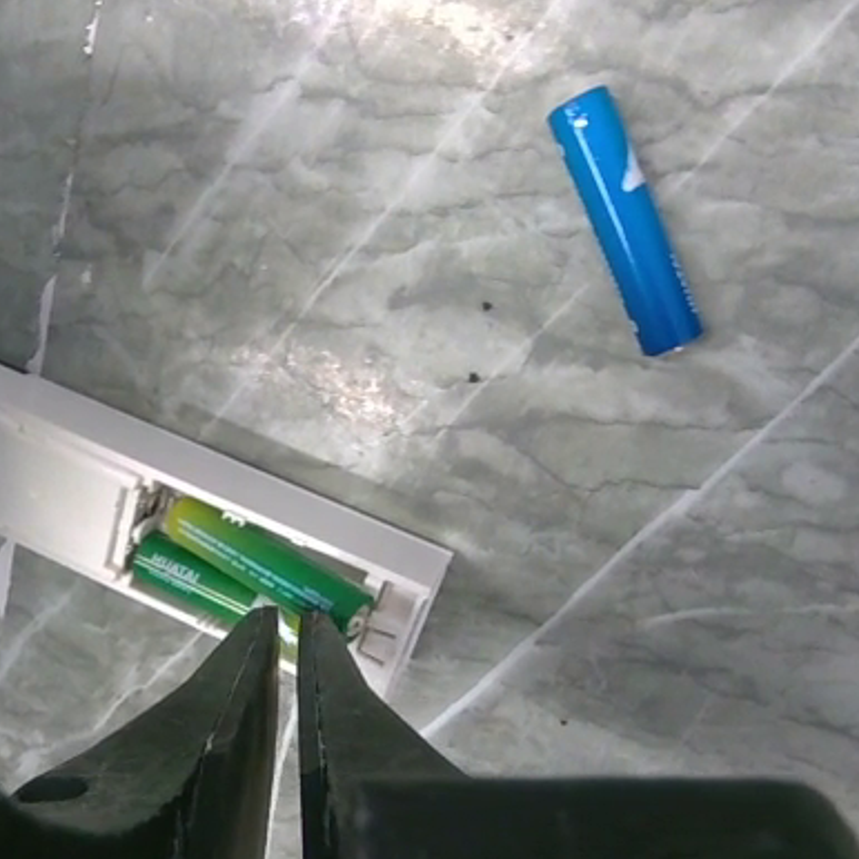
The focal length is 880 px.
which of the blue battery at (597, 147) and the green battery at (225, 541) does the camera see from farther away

Probably the green battery.

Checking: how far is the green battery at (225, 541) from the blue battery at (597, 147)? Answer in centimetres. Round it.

Estimated: 9 centimetres.

